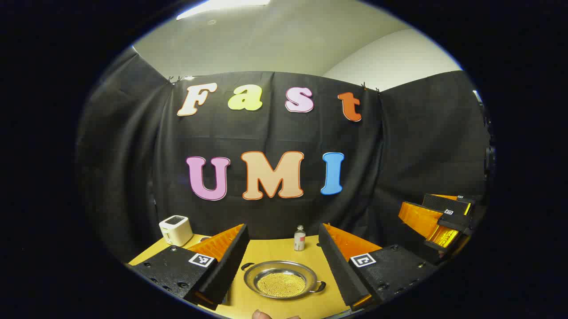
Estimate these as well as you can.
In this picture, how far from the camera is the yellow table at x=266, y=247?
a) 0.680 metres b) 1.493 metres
a

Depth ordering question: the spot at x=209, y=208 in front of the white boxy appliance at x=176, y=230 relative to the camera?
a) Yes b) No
b

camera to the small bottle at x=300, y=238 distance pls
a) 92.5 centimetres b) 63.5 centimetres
b

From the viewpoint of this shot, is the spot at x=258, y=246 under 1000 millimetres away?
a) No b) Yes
b

